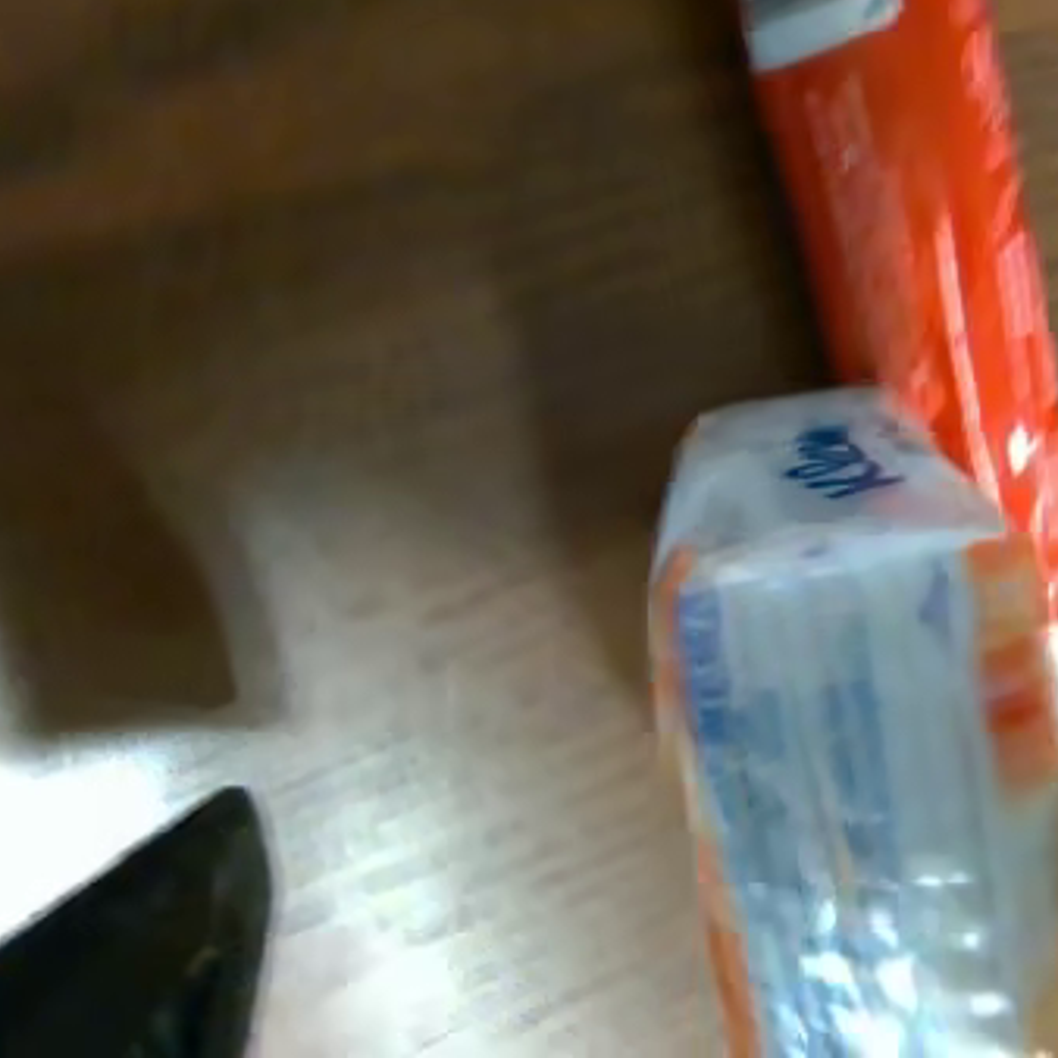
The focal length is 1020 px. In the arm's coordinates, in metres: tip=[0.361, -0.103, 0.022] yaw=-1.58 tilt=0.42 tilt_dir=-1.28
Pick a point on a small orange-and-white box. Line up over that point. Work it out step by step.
Small orange-and-white box: pixel (874, 752)
Going straight down, the gripper lands at: (636, 862)
Gap right in the image ≈ 0.009 m
Gap up in the image ≈ 0.023 m
Image right, in the arm's axes = (cos(yaw), sin(yaw)) = (cos(-1.58), sin(-1.58)) = (-0.009, -1.000)
Image up, in the arm's axes = (-sin(yaw), cos(yaw)) = (1.000, -0.009)
Move = gap right × image right + gap up × image up = 0.009 × (-0.009, -1.000) + 0.023 × (1.000, -0.009) = (0.023, -0.009) m
New position = tip + move = (0.361, -0.103) + (0.023, -0.009) = (0.384, -0.112) m
Length of the move = √(0.023² + (-0.009)²) = 0.025 m
Already lined up (within 0.02 m)? 0.025 ≥ 0.02, so no
